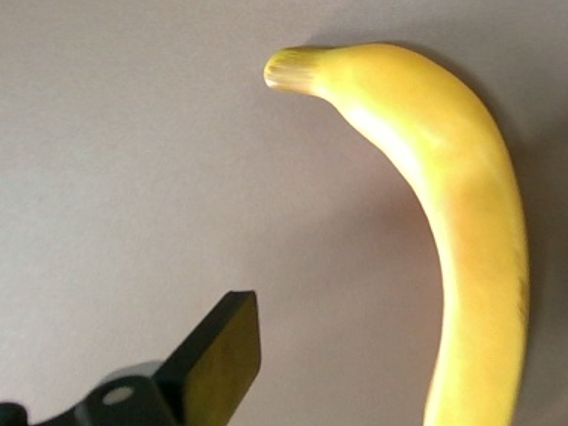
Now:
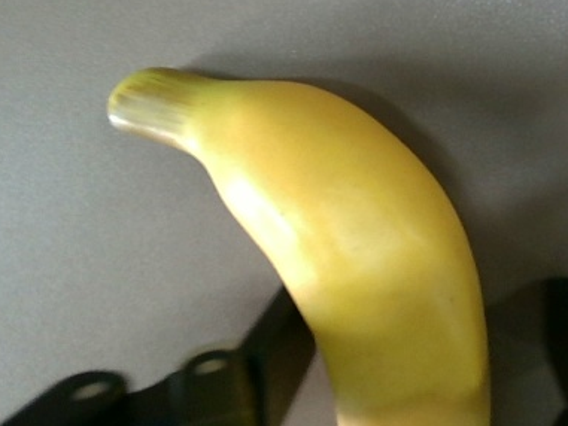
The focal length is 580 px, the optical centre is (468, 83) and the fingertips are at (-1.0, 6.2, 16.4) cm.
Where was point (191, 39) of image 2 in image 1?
[304, 26]
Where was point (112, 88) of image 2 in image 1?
[265, 63]
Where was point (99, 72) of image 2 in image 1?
[246, 56]
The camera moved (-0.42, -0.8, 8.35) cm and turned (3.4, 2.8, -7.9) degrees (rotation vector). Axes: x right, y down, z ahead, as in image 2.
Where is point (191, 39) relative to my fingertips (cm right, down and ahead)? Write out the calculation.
Match in image 1: (304, 26)
Lens distortion: small
With the camera's turn undone = (304, 26) rotated by (-3.4, -2.8, 7.9) degrees = (281, 36)
Shift in x = 281 - 191 = 90 px
Pixels from centre = 281 - 468 = -187 px
Depth = (focal length · move right - pixels from centre · move ahead) / shift = (580 · (-0.42) - (-187) · 8.35) / 90 = (-243.6 - (-1561.45)) / 90 = 1317.85 / 90 = 14.6 cm
Right of the camera = (x - centre x) · depth / focal length = (191 - 468) · 14.6 / 580 = -7.0 cm
Down from the camera = (y - centre y) · depth / focal length = (39 - 83) · 14.6 / 580 = -1.1 cm
Offset = (right, down, depth) - fingertips = (-7.0, -1.1, 14.6) - (-1.0, 6.2, 16.4) = (-6.0, -7.3, -1.8) cm
If I closed now, would that point be between the fingertips? no
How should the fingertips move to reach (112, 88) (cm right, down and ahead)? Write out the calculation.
Match in image 1: (265, 63)
Lens distortion: small
With the camera's turn undone = (265, 63) rotated by (-3.4, -2.8, 7.9) degrees = (235, 67)
Shift in x = 235 - 112 = 123 px
Pixels from centre = 235 - 468 = -233 px
Depth = (focal length · move right - pixels from centre · move ahead) / shift = (580 · (-0.42) - (-233) · 8.35) / 123 = (-243.6 - (-1945.55)) / 123 = 1701.95 / 123 = 13.8 cm
Right of the camera = (x - centre x) · depth / focal length = (112 - 468) · 13.8 / 580 = -8.5 cm
Down from the camera = (y - centre y) · depth / focal length = (88 - 83) · 13.8 / 580 = 0.1 cm
Offset = (right, down, depth) - fingertips = (-8.5, 0.1, 13.8) - (-1.0, 6.2, 16.4) = (-7.5, -6.1, -2.6) cm
If I closed now, would that point be between the fingertips? no
